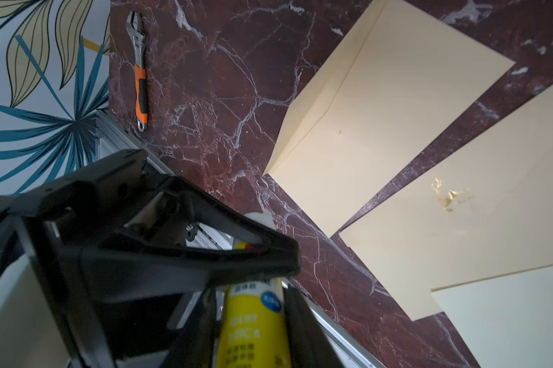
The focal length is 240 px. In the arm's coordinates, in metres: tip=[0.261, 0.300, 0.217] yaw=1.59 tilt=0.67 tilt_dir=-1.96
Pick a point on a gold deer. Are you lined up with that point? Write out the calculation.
Gold deer: pixel (451, 194)
Where the gripper would land if it went straight down: (364, 177)
Offset right in the image ≈ 0.073 m
Offset up in the image ≈ -0.001 m
Image right, in the arm's axes = (cos(yaw), sin(yaw)) = (cos(1.59), sin(1.59)) = (-0.019, 1.000)
Image up, in the arm's axes = (-sin(yaw), cos(yaw)) = (-1.000, -0.019)
Move = offset right × image right + offset up × image up = 0.073 × (-0.019, 1.000) + (-0.001) × (-1.000, -0.019) = (0.000, 0.073) m
Target = tip + move = (0.261, 0.300) + (0.000, 0.073) = (0.261, 0.373) m
Distance to move = √(0.000² + 0.073²) = 0.073 m
Lined up (within 0.02 m)? 0.073 ≥ 0.02, so no
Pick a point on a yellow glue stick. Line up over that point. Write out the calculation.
Yellow glue stick: pixel (253, 354)
Where the gripper would land if it went straight down: (364, 177)
Offset right in the image ≈ 0.016 m (measured in the arm's xy plane; from this camera angle, the point appears left of the landing spot)
Offset up in the image ≈ 0.006 m (measured in the arm's xy plane; from this camera angle, the point appears below the landing spot)
Image right, in the arm's axes = (cos(yaw), sin(yaw)) = (cos(1.59), sin(1.59)) = (-0.019, 1.000)
Image up, in the arm's axes = (-sin(yaw), cos(yaw)) = (-1.000, -0.019)
Move = offset right × image right + offset up × image up = 0.016 × (-0.019, 1.000) + 0.006 × (-1.000, -0.019) = (-0.006, 0.016) m
Target = tip + move = (0.261, 0.300) + (-0.006, 0.016) = (0.255, 0.316) m
Distance to move = √((-0.006)² + 0.016²) = 0.017 m
Lined up before the move (within 0.02 m)? 0.017 < 0.02, so yes
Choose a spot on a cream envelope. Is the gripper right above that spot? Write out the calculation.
Cream envelope: pixel (406, 72)
Where the gripper would land if it went straight down: (364, 177)
Offset right in the image ≈ 0.026 m
Offset up in the image ≈ 0.099 m
Image right, in the arm's axes = (cos(yaw), sin(yaw)) = (cos(1.59), sin(1.59)) = (-0.019, 1.000)
Image up, in the arm's axes = (-sin(yaw), cos(yaw)) = (-1.000, -0.019)
Move = offset right × image right + offset up × image up = 0.026 × (-0.019, 1.000) + 0.099 × (-1.000, -0.019) = (-0.099, 0.024) m
Target = tip + move = (0.261, 0.300) + (-0.099, 0.024) = (0.162, 0.324) m
Distance to move = √((-0.099)² + 0.024²) = 0.102 m
Lined up (within 0.02 m)? 0.102 ≥ 0.02, so no
